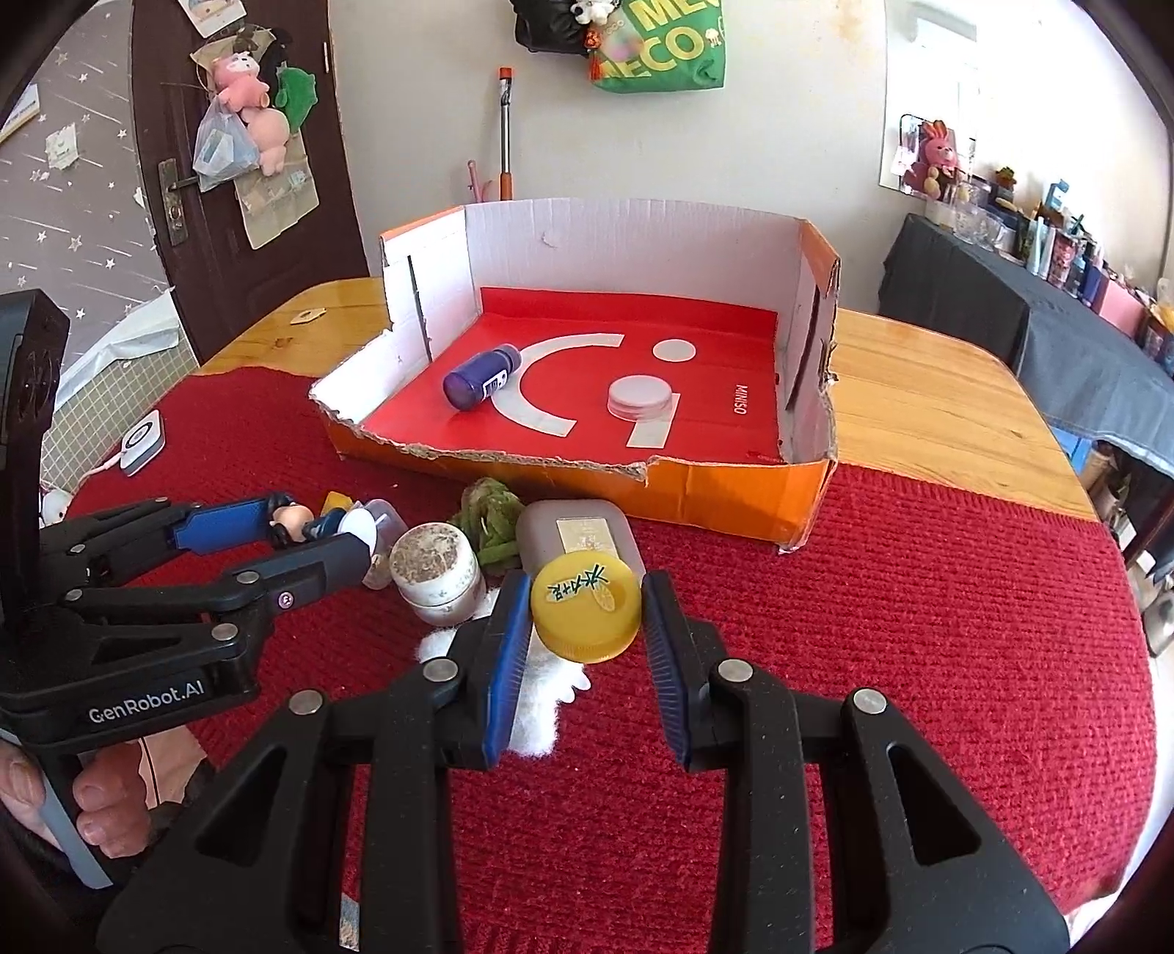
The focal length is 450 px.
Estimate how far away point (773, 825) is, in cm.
4.1
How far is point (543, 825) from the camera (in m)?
0.12
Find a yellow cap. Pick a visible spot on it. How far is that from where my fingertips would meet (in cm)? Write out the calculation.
Where the fingertips would meet: pixel (586, 594), depth ≈ 12.9 cm
Yellow cap: pixel (585, 597), depth ≈ 11.3 cm
Forward = object depth - fingertip depth = 11.3 - 12.9 = -1.6 cm
Right of the fingertips ≈ -0.1 cm
Down from the fingertips ≈ -0.4 cm
Total distance = sqrt(forward^2 + right^2 + down^2) = sqrt((-1.6)^2 + (-0.1)^2 + (-0.4)^2) = 1.7 cm
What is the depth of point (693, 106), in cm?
88.3
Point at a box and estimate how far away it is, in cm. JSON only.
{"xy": [711, 299], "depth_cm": 32.4}
